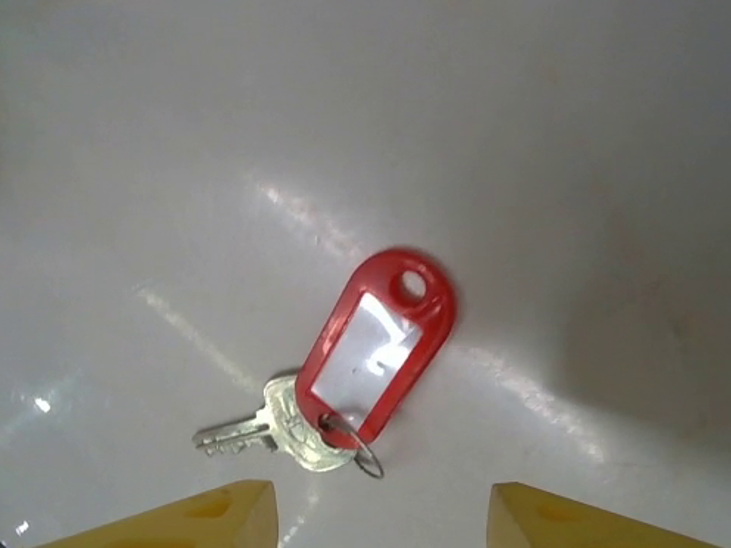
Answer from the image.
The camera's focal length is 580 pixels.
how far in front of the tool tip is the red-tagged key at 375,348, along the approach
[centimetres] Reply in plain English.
That'd be 3.1 cm.
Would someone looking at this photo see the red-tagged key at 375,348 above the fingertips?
Yes.
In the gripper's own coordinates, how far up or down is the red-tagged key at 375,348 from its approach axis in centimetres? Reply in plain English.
Nudge it 1.1 cm up.
